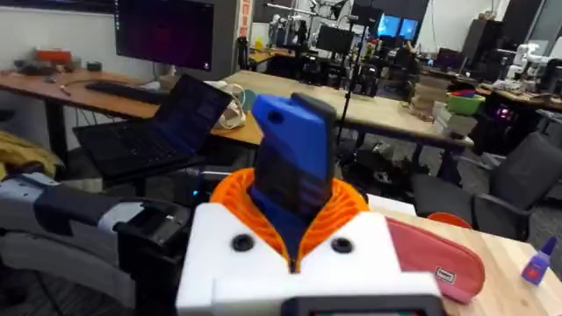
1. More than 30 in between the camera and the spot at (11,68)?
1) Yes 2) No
1) Yes
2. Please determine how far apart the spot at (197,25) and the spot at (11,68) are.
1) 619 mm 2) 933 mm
2) 933 mm
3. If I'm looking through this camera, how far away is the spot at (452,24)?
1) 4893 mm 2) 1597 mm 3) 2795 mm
1) 4893 mm
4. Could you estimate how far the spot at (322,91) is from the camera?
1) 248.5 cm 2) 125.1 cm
1) 248.5 cm
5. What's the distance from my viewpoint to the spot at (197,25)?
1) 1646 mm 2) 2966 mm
1) 1646 mm
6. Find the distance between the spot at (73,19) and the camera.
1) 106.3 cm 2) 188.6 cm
2) 188.6 cm
